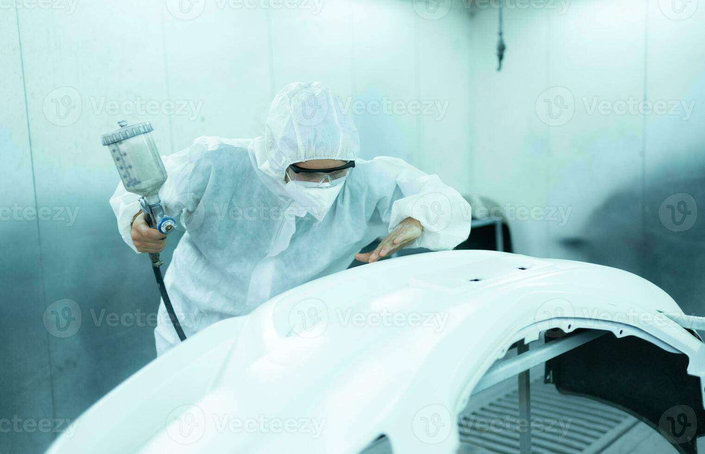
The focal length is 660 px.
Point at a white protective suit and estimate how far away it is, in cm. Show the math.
Pixel: (268, 217)
Edges: (129, 246), (434, 175)
Span in the image = sqrt((434 - 129)**2 + (246 - 175)**2) = 313 px
Real span ~ 78.4 cm
Distance = focal length * real span / span in the image = 660 * 78.4 / 313 = 165.3 cm
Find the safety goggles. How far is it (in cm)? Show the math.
Pixel: (319, 173)
Edges: (287, 175), (351, 171)
Span in the image = sqrt((351 - 287)**2 + (175 - 171)**2) = 64 px
Real span ~ 14.8 cm
Distance = focal length * real span / span in the image = 660 * 14.8 / 64 = 152.6 cm
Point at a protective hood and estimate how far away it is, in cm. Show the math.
Pixel: (306, 129)
Edges: (256, 150), (345, 112)
Span in the image = sqrt((345 - 256)**2 + (150 - 112)**2) = 97 px
Real span ~ 22.6 cm
Distance = focal length * real span / span in the image = 660 * 22.6 / 97 = 153.8 cm
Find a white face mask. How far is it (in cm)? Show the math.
Pixel: (315, 196)
Edges: (286, 191), (337, 197)
Span in the image = sqrt((337 - 286)**2 + (197 - 191)**2) = 51 px
Real span ~ 12.0 cm
Distance = focal length * real span / span in the image = 660 * 12.0 / 51 = 155.3 cm
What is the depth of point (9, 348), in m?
2.049
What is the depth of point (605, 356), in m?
1.681
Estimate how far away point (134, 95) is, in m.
2.196
